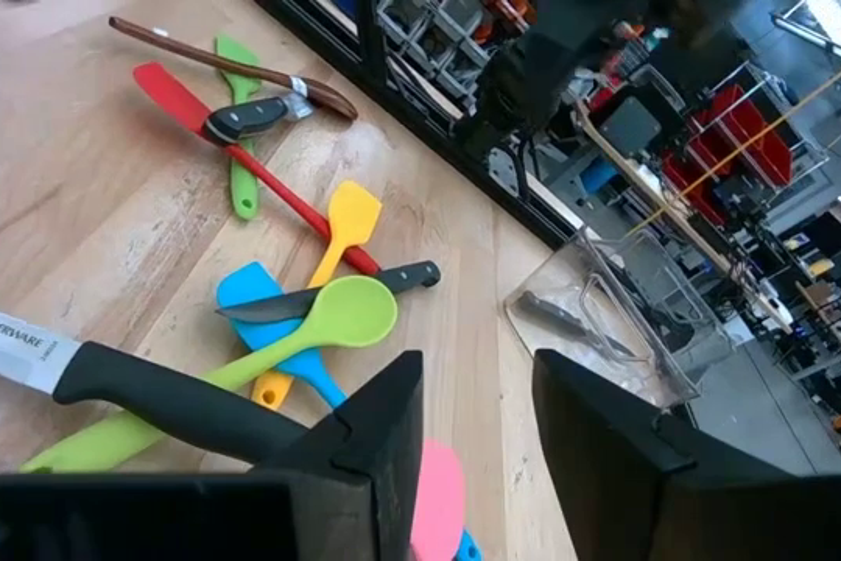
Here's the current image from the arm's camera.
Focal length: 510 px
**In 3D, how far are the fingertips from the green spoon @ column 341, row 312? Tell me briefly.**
I estimate 18.5 centimeters.

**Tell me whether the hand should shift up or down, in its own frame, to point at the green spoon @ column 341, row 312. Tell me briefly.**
It's down in the gripper's frame.

